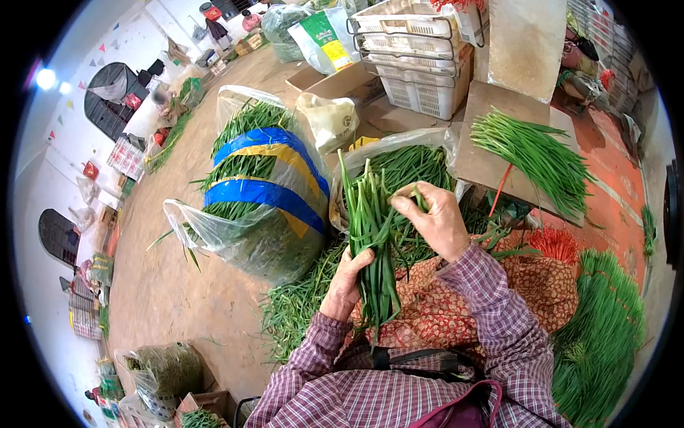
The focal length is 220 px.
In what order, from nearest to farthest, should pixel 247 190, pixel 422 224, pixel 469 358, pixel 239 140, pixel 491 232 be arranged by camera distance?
pixel 422 224
pixel 469 358
pixel 491 232
pixel 247 190
pixel 239 140

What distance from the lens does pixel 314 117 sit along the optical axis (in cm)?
97.5

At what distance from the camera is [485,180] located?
1.496 ft

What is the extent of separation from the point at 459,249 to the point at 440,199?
68mm

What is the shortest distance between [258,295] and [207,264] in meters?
0.535

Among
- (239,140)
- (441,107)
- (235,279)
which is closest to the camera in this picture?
(239,140)

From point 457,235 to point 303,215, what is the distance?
49.4 cm

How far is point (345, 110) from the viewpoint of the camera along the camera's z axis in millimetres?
893

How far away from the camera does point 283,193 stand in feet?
1.836

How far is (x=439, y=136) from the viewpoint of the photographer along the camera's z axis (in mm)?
625

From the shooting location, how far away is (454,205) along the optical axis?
25.8cm

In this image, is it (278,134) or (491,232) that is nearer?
(491,232)

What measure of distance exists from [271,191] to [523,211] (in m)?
0.721

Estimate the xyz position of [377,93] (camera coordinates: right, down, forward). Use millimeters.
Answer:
(177, -737, 1170)

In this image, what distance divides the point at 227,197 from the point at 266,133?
0.684ft

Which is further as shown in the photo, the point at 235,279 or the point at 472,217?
the point at 235,279

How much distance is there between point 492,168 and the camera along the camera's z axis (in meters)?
0.461

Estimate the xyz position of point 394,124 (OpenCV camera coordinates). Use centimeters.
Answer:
(25.8, -50.2, 111.6)

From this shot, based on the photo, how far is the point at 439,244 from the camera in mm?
254

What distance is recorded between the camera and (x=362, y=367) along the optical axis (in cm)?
35.9

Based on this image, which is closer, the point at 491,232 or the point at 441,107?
the point at 491,232

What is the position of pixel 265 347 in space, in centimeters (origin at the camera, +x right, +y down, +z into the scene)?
(-38.6, 61.4, 83.7)

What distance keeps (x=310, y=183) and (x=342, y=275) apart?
1.357 ft
